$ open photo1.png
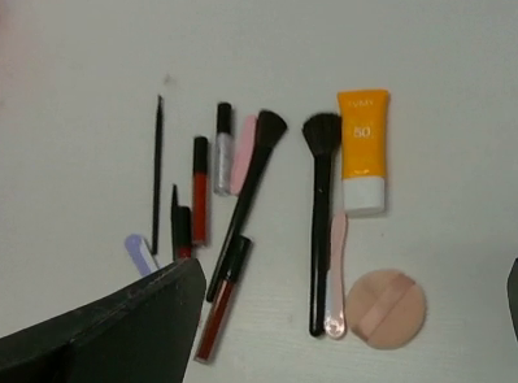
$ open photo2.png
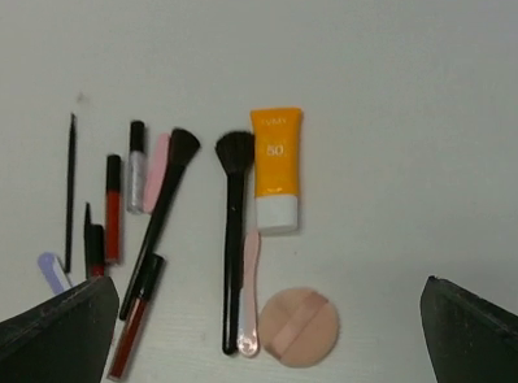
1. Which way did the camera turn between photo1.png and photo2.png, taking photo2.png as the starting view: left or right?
left
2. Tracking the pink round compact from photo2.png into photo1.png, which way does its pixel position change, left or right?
right
